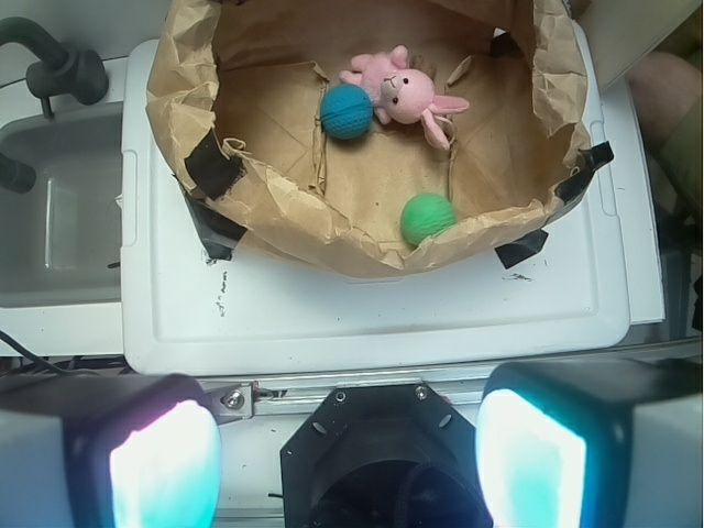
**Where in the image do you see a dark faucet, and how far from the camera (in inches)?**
(x=50, y=65), 11.2in

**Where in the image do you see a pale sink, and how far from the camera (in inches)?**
(x=55, y=219), 13.0in

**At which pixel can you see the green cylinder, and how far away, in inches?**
No green cylinder in view, so I can't say.

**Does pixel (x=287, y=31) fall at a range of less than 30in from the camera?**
yes

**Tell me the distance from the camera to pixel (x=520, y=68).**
The camera's distance to pixel (x=520, y=68) comes out to 10.8in.

